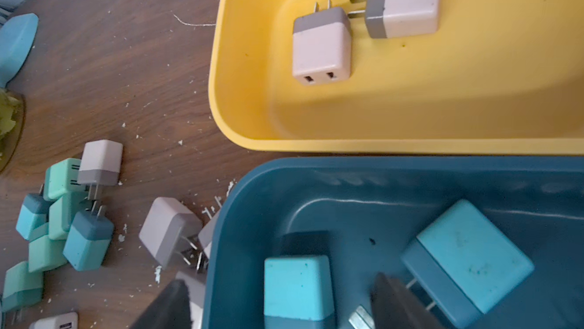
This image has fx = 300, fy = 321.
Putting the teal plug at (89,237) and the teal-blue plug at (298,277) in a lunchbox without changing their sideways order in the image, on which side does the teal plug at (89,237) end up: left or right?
left
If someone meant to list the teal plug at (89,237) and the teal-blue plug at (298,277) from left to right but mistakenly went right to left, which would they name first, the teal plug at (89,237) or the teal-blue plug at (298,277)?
the teal-blue plug
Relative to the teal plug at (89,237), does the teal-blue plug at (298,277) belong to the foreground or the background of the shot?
the foreground
